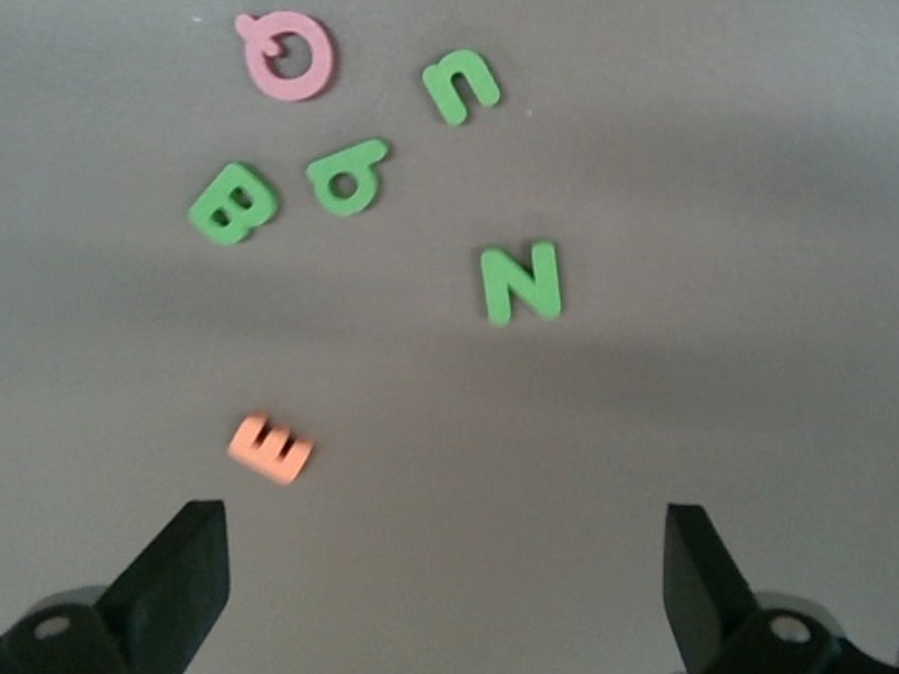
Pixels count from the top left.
Prompt: If the end effector wanted to touch the pink letter near (263, 31), how should it shift along each of its own axes? Use centimeters. Roughly is fine. Return JSON. Use signs: + is right and down and forward.
Response: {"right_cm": -8, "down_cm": -14, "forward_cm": 12}

Prompt: what correction lines the end effector up with the small green toy letter near (505, 280)? horizontal and vertical
Use centimeters. Roughly is fine. Return JSON. Use signs: + is right and down.
Response: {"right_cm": 2, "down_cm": -4}

Prompt: Tell me whether the jaws would still fall short of the small green toy letter near (505, 280) once pushed 8.8 cm along their axis. Return JSON.
Response: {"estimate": true}

